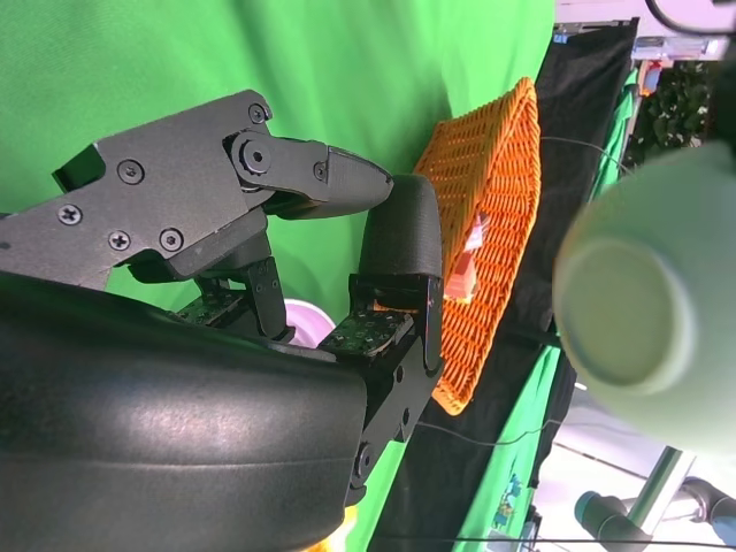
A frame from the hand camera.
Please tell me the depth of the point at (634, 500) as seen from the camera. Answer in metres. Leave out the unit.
1.298
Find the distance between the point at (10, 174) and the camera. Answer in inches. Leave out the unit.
5.8
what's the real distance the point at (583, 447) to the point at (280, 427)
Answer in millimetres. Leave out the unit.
1866
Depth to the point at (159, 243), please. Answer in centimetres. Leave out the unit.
9.4
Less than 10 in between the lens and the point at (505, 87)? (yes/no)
No.
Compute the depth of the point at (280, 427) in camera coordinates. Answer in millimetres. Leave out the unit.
79
